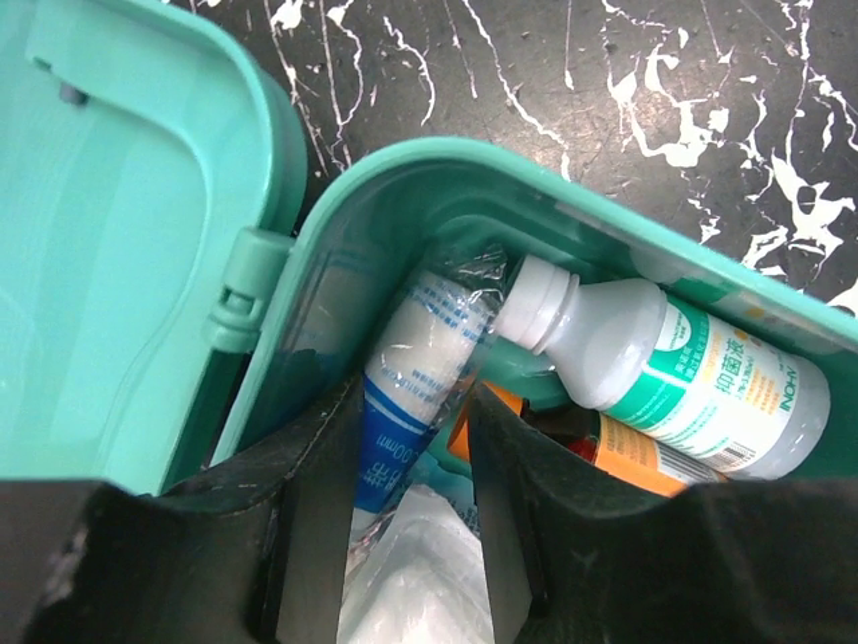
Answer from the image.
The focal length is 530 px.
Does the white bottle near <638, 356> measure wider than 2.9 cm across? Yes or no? yes
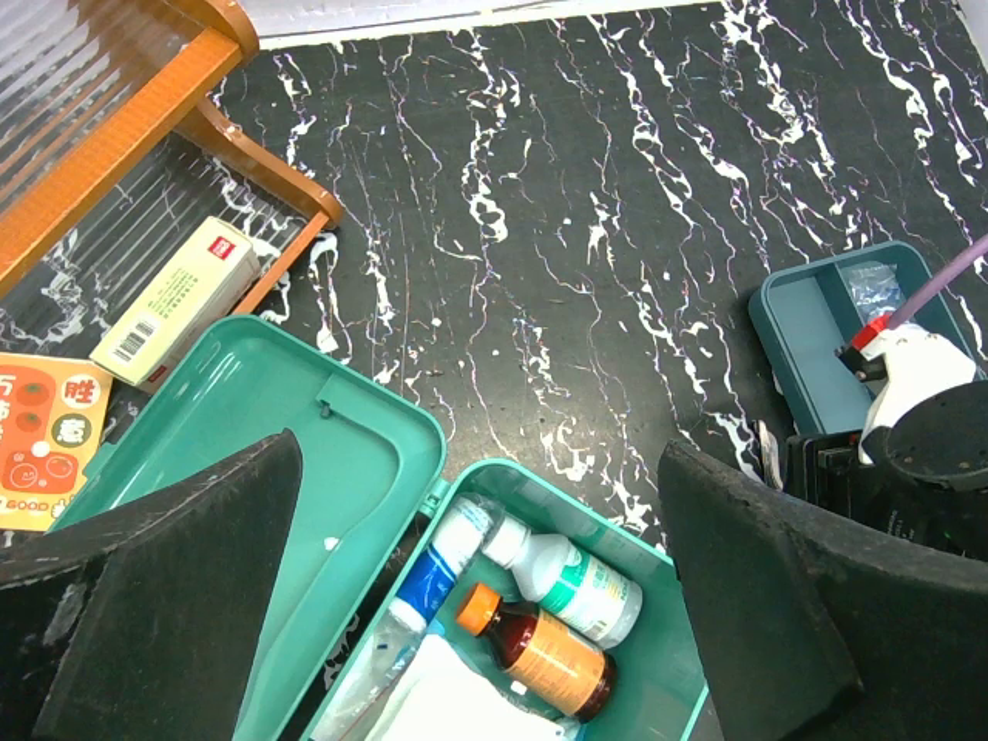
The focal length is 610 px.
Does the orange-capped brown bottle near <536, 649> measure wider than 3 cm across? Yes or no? yes
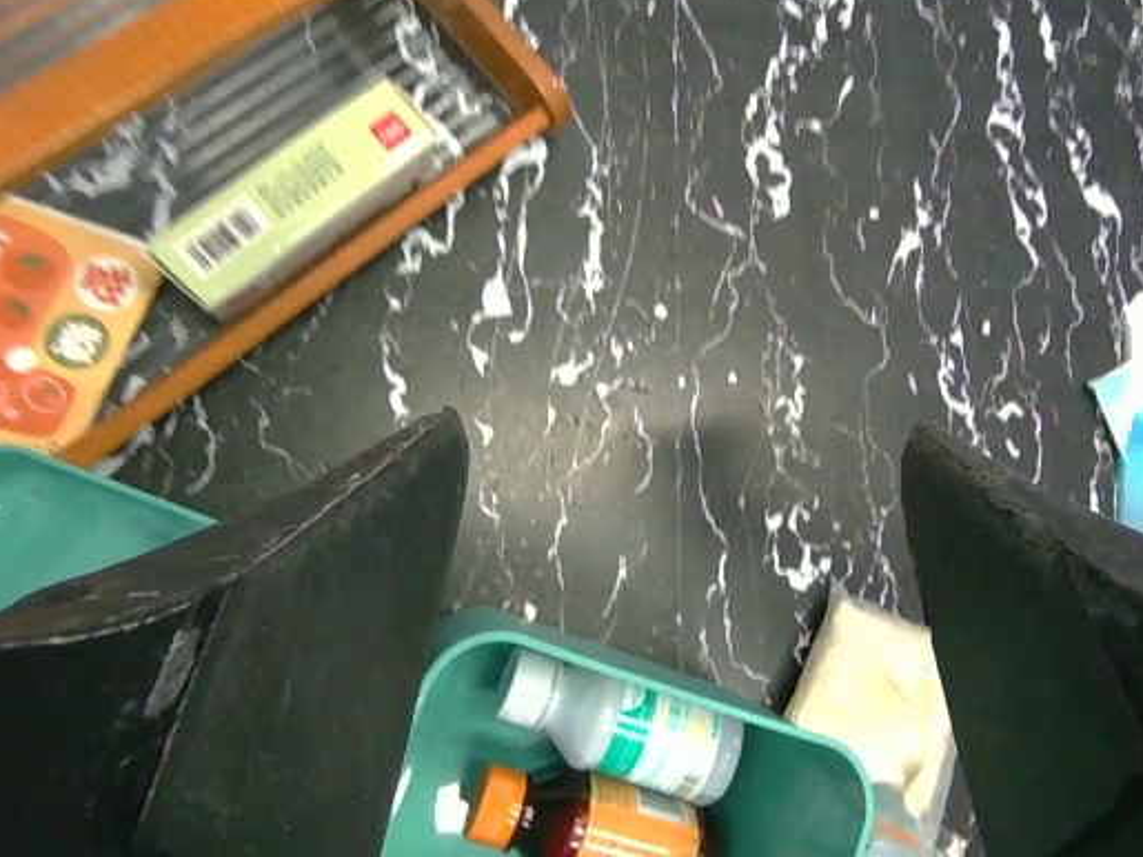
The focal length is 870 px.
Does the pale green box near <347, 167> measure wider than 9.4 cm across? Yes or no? no
